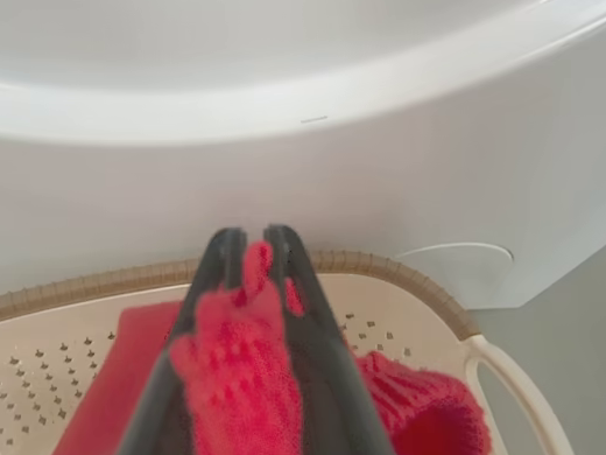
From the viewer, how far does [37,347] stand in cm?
29.6

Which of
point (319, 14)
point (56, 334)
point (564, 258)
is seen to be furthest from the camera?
point (564, 258)

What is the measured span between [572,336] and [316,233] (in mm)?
286

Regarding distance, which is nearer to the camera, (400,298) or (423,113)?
(423,113)

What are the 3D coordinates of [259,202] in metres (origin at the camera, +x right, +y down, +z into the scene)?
(-0.021, -0.011, 0.264)

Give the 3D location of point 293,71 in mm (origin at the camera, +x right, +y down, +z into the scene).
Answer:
(-4, -59, 213)

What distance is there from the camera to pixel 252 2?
184 millimetres

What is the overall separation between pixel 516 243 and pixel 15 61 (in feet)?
0.937

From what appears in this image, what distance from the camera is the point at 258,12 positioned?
0.187m

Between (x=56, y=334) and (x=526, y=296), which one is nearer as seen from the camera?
(x=56, y=334)

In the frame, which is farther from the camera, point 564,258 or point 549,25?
point 564,258

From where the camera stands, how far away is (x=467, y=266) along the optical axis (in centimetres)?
37.2

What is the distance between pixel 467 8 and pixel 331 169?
0.284 feet

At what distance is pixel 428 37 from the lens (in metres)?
0.207

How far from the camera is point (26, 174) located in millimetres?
222

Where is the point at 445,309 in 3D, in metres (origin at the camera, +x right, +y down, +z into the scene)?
(0.070, 0.040, 0.299)

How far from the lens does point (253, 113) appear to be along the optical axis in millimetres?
222

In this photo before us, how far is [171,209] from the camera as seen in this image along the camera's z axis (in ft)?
0.853

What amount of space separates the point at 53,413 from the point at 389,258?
0.224 metres

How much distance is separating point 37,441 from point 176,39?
11.32 inches

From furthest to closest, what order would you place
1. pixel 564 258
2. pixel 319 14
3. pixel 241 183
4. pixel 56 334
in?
1. pixel 564 258
2. pixel 56 334
3. pixel 241 183
4. pixel 319 14

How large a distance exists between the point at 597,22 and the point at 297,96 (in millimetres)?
107

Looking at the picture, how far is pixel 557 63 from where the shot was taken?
20.6 cm
